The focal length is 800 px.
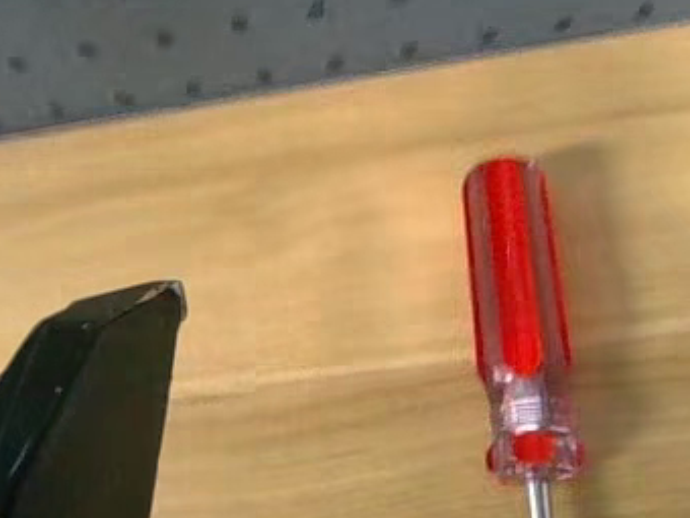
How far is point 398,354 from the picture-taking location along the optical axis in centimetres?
21.3

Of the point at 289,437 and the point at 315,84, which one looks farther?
the point at 315,84

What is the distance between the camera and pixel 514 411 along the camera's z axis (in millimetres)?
186

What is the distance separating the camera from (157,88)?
0.862 ft

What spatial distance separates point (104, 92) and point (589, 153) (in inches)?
6.13

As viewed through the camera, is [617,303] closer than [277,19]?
Yes

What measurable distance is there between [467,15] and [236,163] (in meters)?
0.085

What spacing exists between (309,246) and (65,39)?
0.318 feet

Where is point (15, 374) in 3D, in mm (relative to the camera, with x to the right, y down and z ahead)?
(-30, 11, 75)

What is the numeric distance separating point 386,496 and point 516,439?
37 millimetres

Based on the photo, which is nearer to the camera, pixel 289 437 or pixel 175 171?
pixel 289 437

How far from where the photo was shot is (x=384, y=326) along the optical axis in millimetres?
218

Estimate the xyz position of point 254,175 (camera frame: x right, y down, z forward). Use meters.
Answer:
(-0.028, -0.026, 0.250)

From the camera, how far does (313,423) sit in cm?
21.1

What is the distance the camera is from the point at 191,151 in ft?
0.850

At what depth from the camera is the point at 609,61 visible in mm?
236

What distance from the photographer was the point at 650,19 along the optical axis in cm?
23.9

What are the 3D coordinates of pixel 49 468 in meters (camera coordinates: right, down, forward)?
(-0.025, 0.018, 0.069)

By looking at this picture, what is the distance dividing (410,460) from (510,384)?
0.032m

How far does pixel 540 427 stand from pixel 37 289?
159 millimetres

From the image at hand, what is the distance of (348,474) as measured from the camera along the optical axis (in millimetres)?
203
